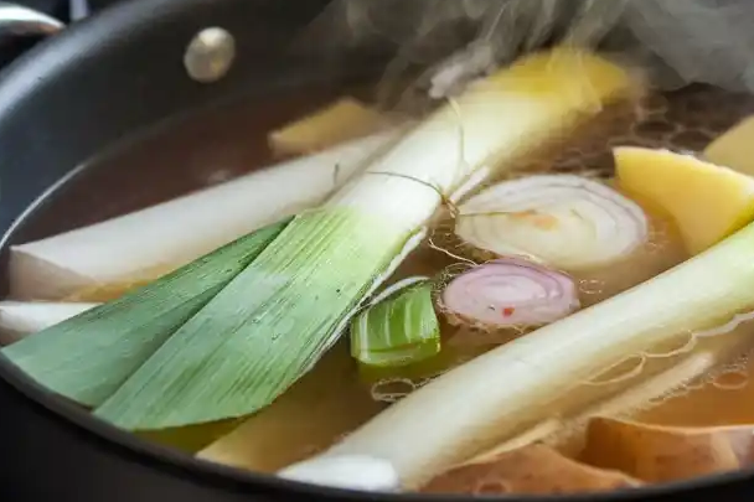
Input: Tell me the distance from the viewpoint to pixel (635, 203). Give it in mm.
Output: The camera is 818mm from pixel (635, 203).
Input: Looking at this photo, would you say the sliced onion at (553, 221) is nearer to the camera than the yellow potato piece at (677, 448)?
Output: no
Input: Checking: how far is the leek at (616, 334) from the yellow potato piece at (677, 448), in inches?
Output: Somewhere around 3.2in.
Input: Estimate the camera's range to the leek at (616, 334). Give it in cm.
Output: It's about 75.2cm away.
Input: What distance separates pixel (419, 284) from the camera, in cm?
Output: It's about 77.9cm away.
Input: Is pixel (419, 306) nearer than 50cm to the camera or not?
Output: no
